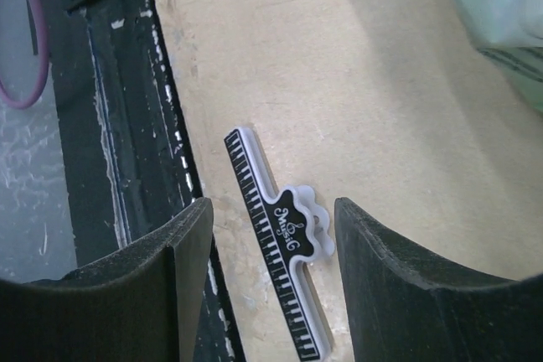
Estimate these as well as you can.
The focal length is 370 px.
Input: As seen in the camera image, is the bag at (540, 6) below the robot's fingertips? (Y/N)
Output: N
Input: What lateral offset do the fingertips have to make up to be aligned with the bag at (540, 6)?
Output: 7.9 cm to the right
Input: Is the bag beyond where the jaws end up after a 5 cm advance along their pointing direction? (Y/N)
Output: N
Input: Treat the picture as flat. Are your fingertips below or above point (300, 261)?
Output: above
